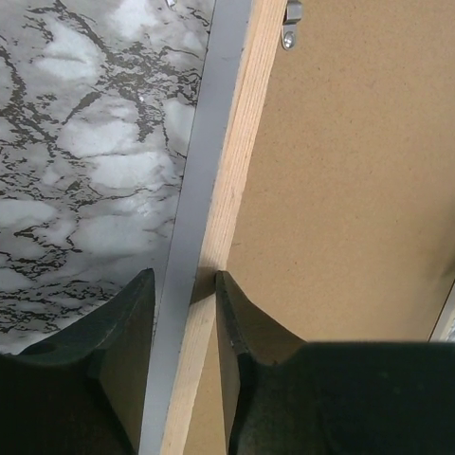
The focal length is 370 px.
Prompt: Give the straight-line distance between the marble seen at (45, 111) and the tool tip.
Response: Straight-line range from the fingertips to the marble seen at (45, 111): 3.1 inches.

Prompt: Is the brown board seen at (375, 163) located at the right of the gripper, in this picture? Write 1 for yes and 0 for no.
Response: 1

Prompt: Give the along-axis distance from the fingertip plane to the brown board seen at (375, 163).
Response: Depth-wise, along the approach, the brown board seen at (375, 163) lies in front of the fingers by 3.6 inches.

